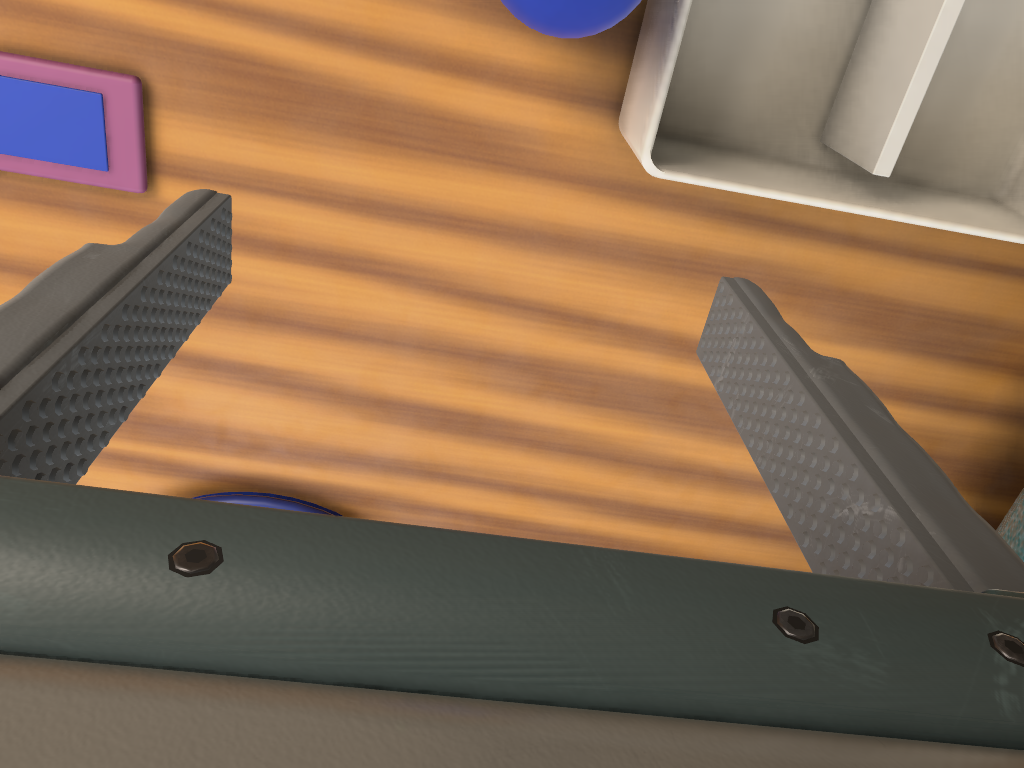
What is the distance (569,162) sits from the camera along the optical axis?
0.48 meters

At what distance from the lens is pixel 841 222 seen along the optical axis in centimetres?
50.2

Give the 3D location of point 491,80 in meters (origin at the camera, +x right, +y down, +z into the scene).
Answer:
(-0.012, -0.180, 0.454)

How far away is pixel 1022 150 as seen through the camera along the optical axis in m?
0.48

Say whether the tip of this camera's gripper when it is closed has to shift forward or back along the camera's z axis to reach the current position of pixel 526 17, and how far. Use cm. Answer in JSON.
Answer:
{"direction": "forward", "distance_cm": 9.1}

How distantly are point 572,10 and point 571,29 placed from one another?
0.01 metres

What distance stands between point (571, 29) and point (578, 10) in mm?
14

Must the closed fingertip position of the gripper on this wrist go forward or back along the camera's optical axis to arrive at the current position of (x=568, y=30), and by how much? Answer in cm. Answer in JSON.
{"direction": "forward", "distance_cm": 9.1}

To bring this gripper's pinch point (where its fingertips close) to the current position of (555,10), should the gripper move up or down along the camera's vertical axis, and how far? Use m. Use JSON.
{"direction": "up", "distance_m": 0.109}

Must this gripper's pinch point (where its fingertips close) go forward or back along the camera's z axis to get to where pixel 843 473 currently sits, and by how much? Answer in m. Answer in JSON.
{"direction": "back", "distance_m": 0.070}

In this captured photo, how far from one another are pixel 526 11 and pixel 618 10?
0.04 meters

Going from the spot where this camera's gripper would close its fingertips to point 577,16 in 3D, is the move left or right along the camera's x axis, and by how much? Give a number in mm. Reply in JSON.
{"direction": "right", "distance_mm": 33}

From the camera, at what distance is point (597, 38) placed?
0.44 m

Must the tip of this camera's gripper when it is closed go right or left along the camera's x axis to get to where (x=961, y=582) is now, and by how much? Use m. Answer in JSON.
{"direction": "right", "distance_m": 0.072}

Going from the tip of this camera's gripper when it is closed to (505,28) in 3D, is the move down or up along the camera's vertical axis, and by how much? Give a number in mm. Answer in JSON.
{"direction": "up", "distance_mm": 176}

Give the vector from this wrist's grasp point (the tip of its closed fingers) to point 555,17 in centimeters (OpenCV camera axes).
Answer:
(2.5, -10.9, 8.1)

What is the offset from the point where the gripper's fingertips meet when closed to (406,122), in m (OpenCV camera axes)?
(-0.055, -0.130, 0.259)

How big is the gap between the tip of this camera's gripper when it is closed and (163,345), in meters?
0.08

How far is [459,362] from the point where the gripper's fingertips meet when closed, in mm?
345

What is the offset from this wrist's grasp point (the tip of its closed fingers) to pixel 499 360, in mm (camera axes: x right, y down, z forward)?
(0, 12, 343)
